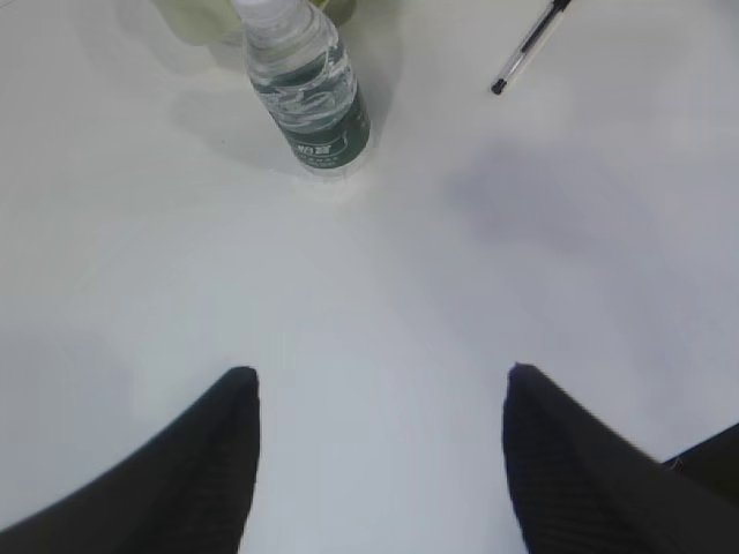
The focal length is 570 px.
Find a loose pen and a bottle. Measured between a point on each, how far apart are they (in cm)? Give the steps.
Loose pen: at (528, 45), depth ≈ 43.0 cm
Bottle: at (307, 87), depth ≈ 31.0 cm
Gap in the image plane ≈ 16.7 cm
Depth gap = 43.0 - 31.0 = 12.0 cm
Total distance = √(gap in the image plane² + depth gap²) = √(16.7² + 12.0²) = 20.6 cm
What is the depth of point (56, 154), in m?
0.47
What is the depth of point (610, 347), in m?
0.37
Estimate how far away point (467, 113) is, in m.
0.42
